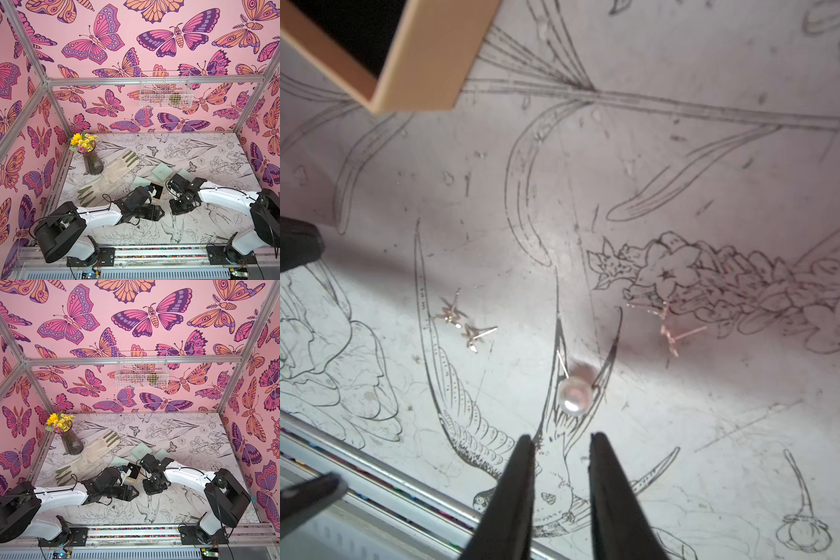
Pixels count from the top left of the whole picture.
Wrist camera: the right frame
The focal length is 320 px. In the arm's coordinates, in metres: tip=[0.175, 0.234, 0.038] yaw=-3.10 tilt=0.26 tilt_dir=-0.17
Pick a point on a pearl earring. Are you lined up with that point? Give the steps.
Pearl earring: pixel (575, 395)
Spot straight below the gripper: (584, 377)
Error right in the picture ~ -0.003 m
Error up in the picture ~ -0.008 m
Picture right, in the arm's axes = (cos(yaw), sin(yaw)) = (cos(-3.10), sin(-3.10)) = (-0.999, -0.042)
Picture up, in the arm's axes = (-sin(yaw), cos(yaw)) = (0.042, -0.999)
Move = error right * picture right + error up * picture up = -0.003 * (-0.999, -0.042) + (-0.008) * (0.042, -0.999) = (0.003, 0.008) m
New position = tip + move = (0.175, 0.234) + (0.003, 0.008) = (0.178, 0.242) m
Distance to move = sqrt(0.003**2 + 0.008**2) = 0.009 m
Lined up (within 0.02 m)? 0.009 < 0.02, so yes
